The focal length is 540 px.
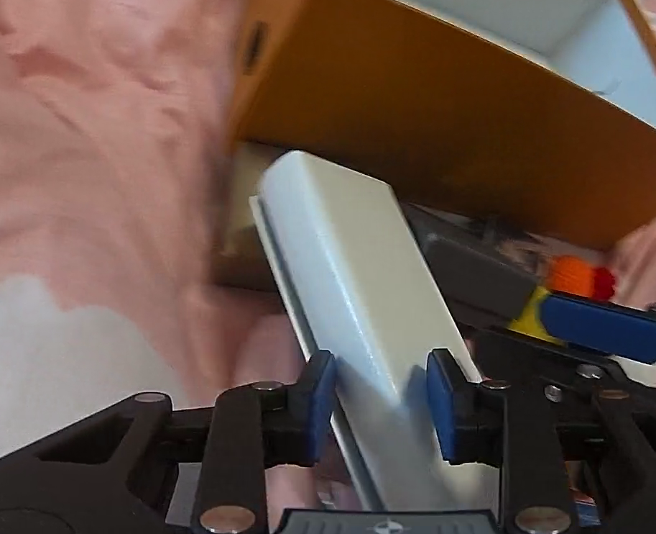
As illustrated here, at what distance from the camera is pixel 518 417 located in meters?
0.087

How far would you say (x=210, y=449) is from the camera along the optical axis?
81 mm

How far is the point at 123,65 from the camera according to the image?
0.855ft

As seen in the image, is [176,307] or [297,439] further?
[176,307]

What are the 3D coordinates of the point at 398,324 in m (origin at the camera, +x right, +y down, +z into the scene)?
(0.021, 0.017, 0.158)

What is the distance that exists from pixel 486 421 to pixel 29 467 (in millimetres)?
83

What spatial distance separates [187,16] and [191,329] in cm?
17.6

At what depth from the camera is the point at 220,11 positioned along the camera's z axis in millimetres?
297

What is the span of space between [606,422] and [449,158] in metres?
0.204

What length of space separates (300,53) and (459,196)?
0.447ft

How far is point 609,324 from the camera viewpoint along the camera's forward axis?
0.584 feet

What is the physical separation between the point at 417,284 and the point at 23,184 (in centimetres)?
14.2

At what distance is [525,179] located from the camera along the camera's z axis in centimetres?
28.5

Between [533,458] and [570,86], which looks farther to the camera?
[570,86]

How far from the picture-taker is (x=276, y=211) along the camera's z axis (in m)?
0.179

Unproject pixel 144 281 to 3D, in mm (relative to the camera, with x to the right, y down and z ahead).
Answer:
(-67, 6, 188)

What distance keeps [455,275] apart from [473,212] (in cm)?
9.9

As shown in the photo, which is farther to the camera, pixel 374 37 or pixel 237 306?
pixel 237 306

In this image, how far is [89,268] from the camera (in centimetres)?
16.5

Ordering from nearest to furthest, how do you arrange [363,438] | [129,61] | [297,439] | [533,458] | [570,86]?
1. [533,458]
2. [297,439]
3. [363,438]
4. [570,86]
5. [129,61]

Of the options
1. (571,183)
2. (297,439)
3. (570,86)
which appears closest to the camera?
(297,439)

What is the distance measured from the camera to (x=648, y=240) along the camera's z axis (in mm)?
369

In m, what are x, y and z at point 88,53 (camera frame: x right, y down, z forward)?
(-0.131, -0.111, 0.251)
